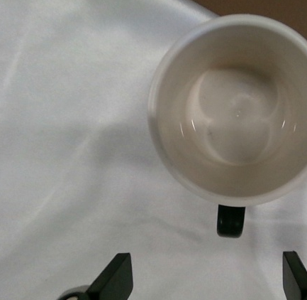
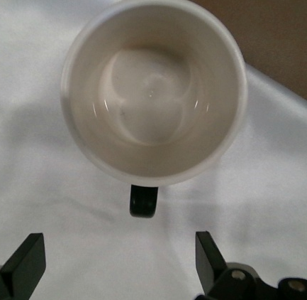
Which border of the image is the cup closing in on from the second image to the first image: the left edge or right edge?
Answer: right edge
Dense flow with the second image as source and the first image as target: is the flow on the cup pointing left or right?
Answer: right
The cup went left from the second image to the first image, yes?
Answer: no
